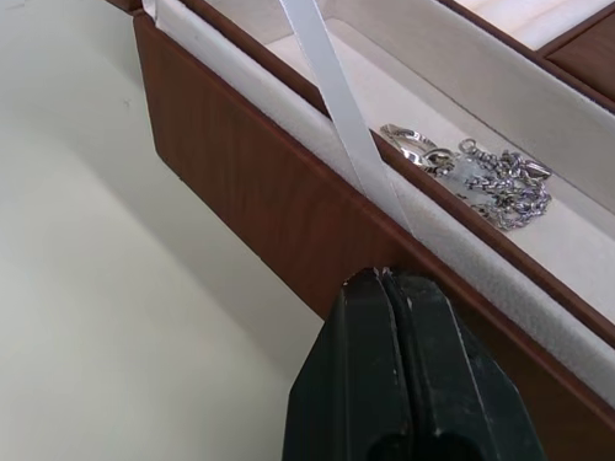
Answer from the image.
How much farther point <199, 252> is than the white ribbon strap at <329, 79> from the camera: 6 centimetres.
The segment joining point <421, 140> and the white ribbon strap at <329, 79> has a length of 5 centimetres.
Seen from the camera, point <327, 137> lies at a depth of 10 centimetres.
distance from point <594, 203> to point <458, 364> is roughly 10 centimetres
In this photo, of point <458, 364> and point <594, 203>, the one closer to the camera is point <458, 364>.
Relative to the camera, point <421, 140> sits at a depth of 13 centimetres.
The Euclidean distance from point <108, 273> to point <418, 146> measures 10 centimetres.
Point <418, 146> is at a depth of 14 centimetres.
